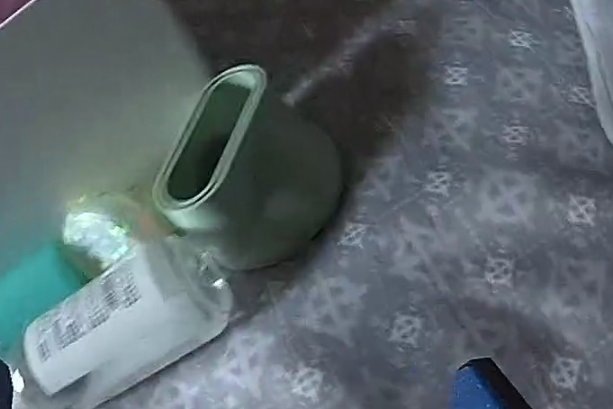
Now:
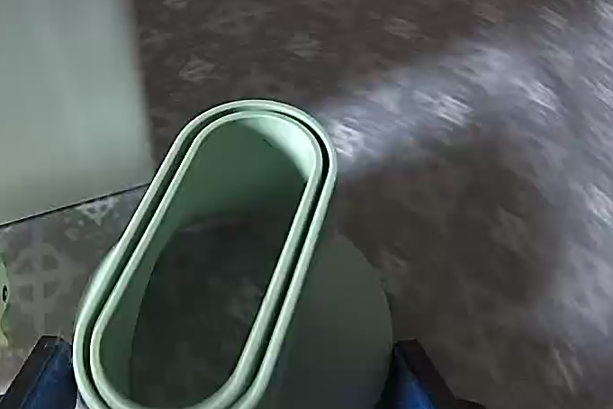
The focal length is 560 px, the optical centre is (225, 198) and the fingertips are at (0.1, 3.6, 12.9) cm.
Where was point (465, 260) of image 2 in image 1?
[432, 101]
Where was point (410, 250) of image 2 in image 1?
[396, 108]
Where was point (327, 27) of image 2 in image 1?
[319, 14]
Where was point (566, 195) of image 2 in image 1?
[492, 42]
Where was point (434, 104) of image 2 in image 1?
[392, 28]
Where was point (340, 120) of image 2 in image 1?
[341, 61]
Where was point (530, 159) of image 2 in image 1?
[460, 32]
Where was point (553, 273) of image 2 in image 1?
[493, 87]
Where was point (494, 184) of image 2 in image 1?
[439, 55]
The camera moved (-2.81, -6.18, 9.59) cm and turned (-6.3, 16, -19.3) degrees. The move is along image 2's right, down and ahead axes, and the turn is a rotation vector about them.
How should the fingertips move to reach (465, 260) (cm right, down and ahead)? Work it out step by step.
Match in image 1: (432, 101)
Lens distortion: significant, but it mostly cancels in the depth
With the camera's turn undone = (432, 101) rotated by (6.3, -16, 19.3) degrees = (301, 91)
Disparity in y = 91 - 260 = -169 px
Pixels from centre = 91 - 198 = -107 px
Depth = (focal length · move down - pixels from centre · move ahead) / disparity = (560 · (-6.18) - (-107) · 9.59) / (-169) = (-3460.8 - (-1026.13)) / (-169) = -2434.67 / (-169) = 14.4 cm
Right of the camera ≈ 6.6 cm
Down from the camera ≈ 1.7 cm
Offset = (right, down, depth) - fingertips = (6.6, 1.7, 14.4) - (0.1, 3.6, 12.9) = (6.5, -1.9, 1.5) cm
Between the fingers? no
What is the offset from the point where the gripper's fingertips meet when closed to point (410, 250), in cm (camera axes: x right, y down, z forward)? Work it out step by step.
Match in image 1: (396, 108)
Lens distortion: small
With the camera's turn undone = (396, 108) rotated by (6.3, -16, 19.3) degrees = (268, 85)
Disparity in y = 85 - 250 = -165 px
Pixels from centre = 85 - 198 = -113 px
Depth = (focal length · move down - pixels from centre · move ahead) / disparity = (560 · (-6.18) - (-113) · 9.59) / (-165) = (-3460.8 - (-1083.67)) / (-165) = -2377.13 / (-165) = 14.4 cm
Right of the camera ≈ 5.0 cm
Down from the camera ≈ 1.4 cm
Offset = (right, down, depth) - fingertips = (5.0, 1.4, 14.4) - (0.1, 3.6, 12.9) = (4.9, -2.2, 1.5) cm
Between the fingers? no
